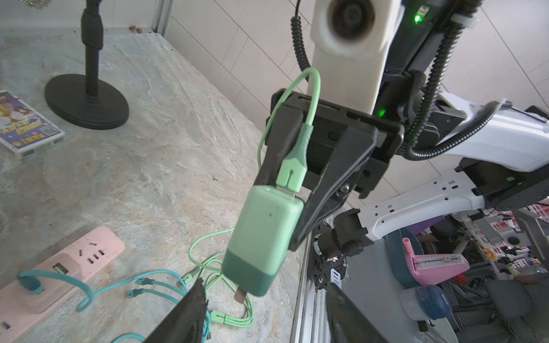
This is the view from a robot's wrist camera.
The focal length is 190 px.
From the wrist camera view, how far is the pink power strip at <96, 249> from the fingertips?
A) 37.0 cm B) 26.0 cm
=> B
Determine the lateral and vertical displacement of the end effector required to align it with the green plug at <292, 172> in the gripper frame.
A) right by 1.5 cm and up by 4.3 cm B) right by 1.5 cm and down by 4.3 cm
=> A
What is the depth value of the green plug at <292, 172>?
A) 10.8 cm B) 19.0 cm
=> A
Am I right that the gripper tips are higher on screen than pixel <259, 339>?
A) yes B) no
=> A
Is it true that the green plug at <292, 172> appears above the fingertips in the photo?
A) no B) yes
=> B
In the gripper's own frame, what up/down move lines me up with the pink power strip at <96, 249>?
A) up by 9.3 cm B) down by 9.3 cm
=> B
